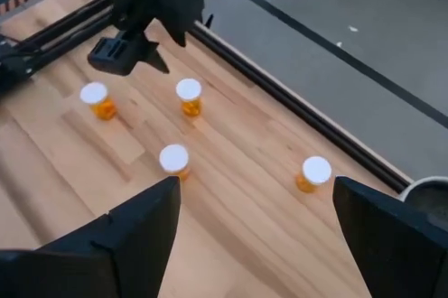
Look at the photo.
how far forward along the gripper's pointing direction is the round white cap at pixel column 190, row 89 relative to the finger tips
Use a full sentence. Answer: The gripper's remaining advance to be level with the round white cap at pixel column 190, row 89 is 42 cm.
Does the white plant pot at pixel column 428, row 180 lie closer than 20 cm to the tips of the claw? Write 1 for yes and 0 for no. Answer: 0
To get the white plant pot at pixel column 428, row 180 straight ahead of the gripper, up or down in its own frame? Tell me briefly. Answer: You'd move down.
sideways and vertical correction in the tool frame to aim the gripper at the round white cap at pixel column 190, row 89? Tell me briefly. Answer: Shift 9 cm left and 5 cm down.
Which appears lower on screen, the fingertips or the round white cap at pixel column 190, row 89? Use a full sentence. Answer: The fingertips are lower in the 2D image.
